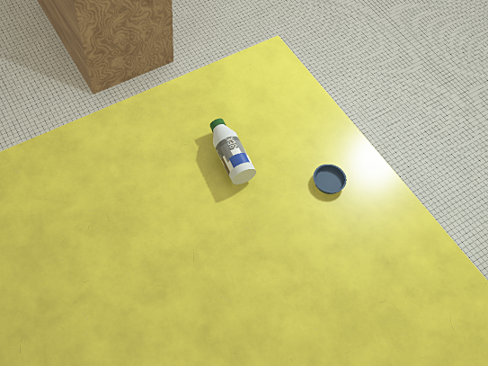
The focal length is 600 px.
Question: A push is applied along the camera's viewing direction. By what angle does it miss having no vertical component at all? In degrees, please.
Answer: 60

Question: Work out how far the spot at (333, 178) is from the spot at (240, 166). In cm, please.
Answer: 18.9

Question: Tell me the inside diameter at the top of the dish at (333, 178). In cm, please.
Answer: 5.7

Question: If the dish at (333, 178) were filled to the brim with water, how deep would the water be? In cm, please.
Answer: 1.1

